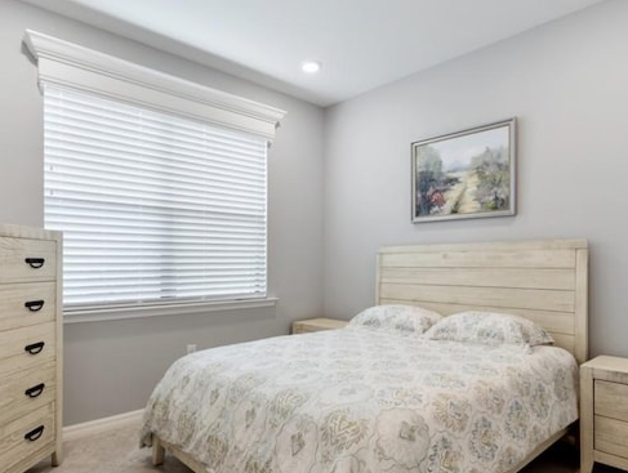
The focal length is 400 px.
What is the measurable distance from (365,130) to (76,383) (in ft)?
10.4

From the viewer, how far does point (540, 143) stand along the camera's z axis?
2.88m

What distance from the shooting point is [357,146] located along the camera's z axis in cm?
399

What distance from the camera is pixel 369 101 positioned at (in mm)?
3907

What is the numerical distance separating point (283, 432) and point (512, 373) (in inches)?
46.2

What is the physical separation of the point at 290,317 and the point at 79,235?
6.61ft

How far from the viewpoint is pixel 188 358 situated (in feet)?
7.07

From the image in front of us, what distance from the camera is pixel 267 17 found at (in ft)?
8.81

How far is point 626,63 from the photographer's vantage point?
8.51ft

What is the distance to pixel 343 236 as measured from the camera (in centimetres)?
405

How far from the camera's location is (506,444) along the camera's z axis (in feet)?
5.62

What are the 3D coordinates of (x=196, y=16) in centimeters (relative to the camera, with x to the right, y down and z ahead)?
(-77, -143, 265)

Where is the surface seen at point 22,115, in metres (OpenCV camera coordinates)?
(-1.78, -0.74, 2.38)

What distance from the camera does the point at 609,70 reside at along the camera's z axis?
2.65m

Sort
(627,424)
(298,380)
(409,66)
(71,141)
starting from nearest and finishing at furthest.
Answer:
(298,380), (627,424), (71,141), (409,66)

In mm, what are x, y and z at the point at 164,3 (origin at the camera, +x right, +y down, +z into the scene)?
(-931, -1435, 2505)

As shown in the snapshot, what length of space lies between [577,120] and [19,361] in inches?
139

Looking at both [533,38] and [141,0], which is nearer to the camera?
[141,0]

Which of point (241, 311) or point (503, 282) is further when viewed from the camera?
point (241, 311)

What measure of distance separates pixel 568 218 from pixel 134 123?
9.92ft

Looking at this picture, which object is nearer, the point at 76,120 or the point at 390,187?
the point at 76,120

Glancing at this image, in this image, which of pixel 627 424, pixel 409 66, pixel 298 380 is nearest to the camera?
pixel 298 380

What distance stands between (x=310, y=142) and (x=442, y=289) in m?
1.96
